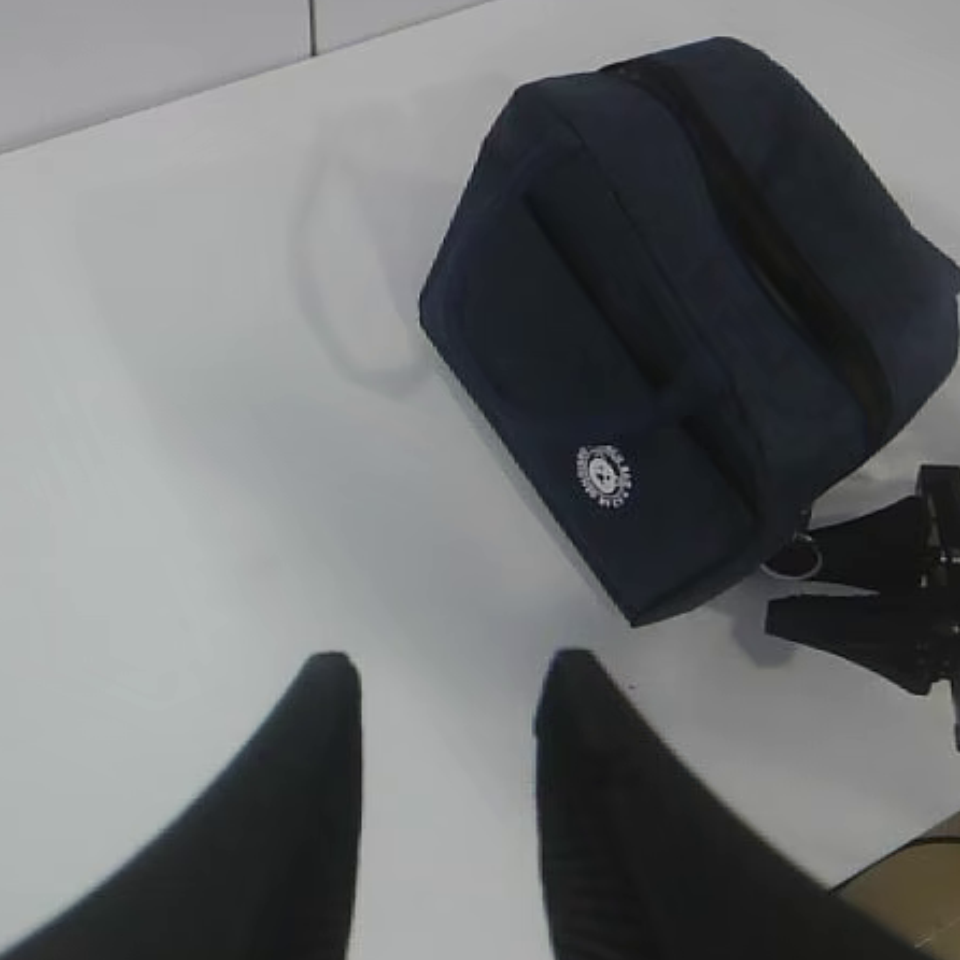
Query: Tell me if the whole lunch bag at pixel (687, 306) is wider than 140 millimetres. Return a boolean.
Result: true
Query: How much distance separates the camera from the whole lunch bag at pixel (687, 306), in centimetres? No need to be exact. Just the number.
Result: 42
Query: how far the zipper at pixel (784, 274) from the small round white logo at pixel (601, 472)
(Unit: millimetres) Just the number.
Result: 120
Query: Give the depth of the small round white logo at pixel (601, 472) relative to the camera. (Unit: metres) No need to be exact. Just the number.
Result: 0.50
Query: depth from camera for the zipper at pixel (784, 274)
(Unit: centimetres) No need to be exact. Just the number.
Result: 44
